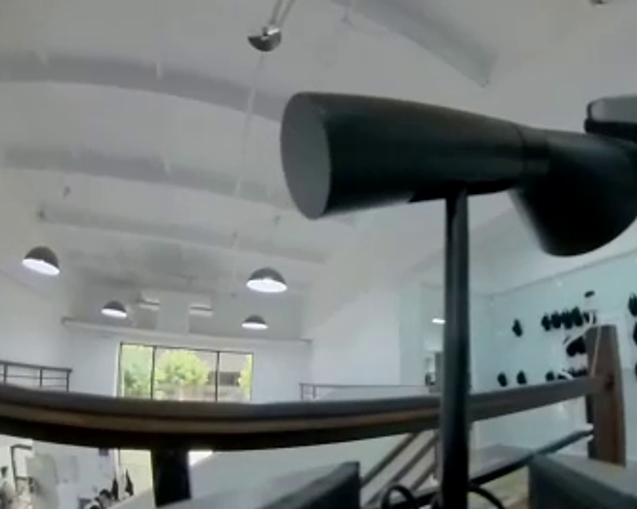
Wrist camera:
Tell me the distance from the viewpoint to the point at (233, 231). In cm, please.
742 centimetres

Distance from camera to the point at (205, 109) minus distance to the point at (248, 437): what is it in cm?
436 centimetres

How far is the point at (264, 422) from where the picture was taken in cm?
46 centimetres

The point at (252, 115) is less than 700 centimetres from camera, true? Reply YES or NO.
YES

